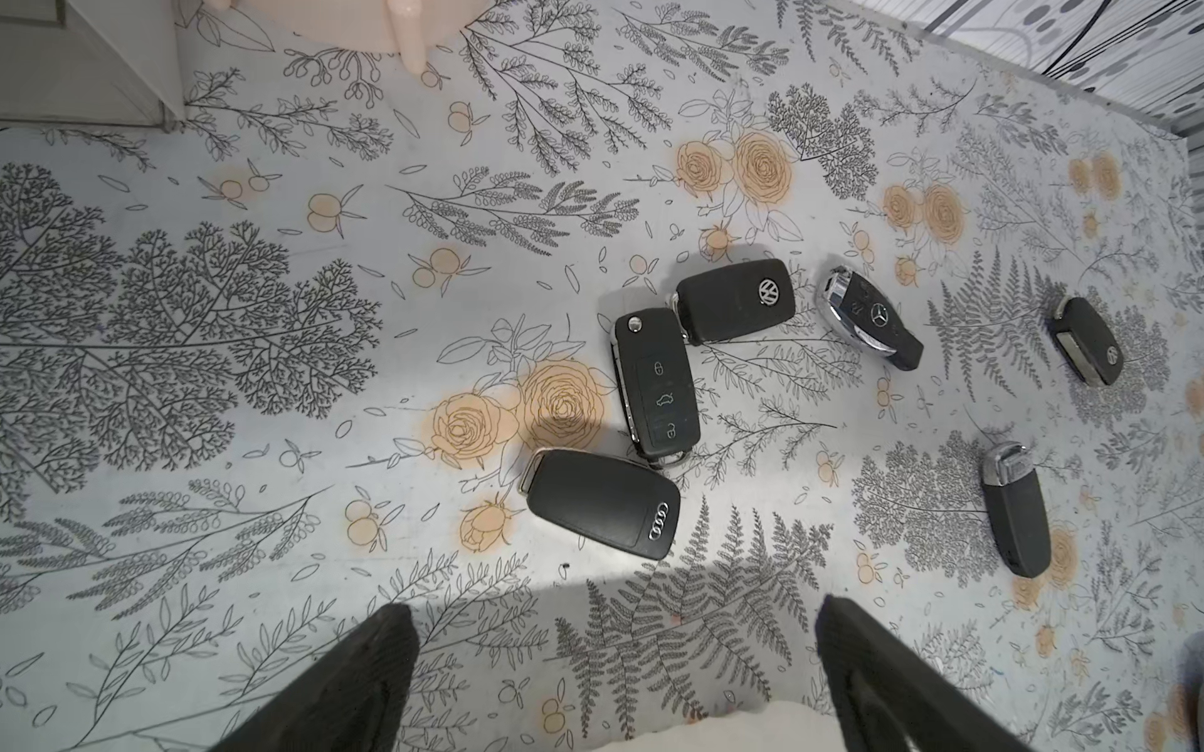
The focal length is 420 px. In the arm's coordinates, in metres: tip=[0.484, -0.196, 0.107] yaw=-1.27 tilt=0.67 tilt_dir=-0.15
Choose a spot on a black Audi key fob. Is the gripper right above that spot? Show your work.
Black Audi key fob: at (599, 494)
Where the gripper would land: (535, 529)
Offset right in the picture ≈ 0.023 m
Offset up in the picture ≈ 0.015 m
Picture right, in the arm's axes = (cos(yaw), sin(yaw)) = (cos(-1.27), sin(-1.27)) = (0.296, -0.955)
Picture up, in the arm's axes = (-sin(yaw), cos(yaw)) = (0.955, 0.296)
Move = offset right × picture right + offset up × picture up = 0.023 × (0.296, -0.955) + 0.015 × (0.955, 0.296) = (0.021, -0.018) m
Goal = tip + move = (0.484, -0.196) + (0.021, -0.018) = (0.505, -0.214) m
Distance to move = √(0.021² + (-0.018)²) = 0.028 m
Lined up (within 0.02 m)? 0.028 ≥ 0.02, so no
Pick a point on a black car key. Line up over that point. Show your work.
Black car key: at (729, 301)
Where the gripper would land: (535, 529)
Offset right in the picture ≈ 0.089 m
Offset up in the picture ≈ 0.099 m
Picture right, in the arm's axes = (cos(yaw), sin(yaw)) = (cos(-1.27), sin(-1.27)) = (0.296, -0.955)
Picture up, in the arm's axes = (-sin(yaw), cos(yaw)) = (0.955, 0.296)
Move = offset right × picture right + offset up × picture up = 0.089 × (0.296, -0.955) + 0.099 × (0.955, 0.296) = (0.121, -0.056) m
Goal = tip + move = (0.484, -0.196) + (0.121, -0.056) = (0.605, -0.252) m
Distance to move = √(0.121² + (-0.056)²) = 0.133 m
Lined up to begin with (within 0.02 m)? 0.133 ≥ 0.02, so no
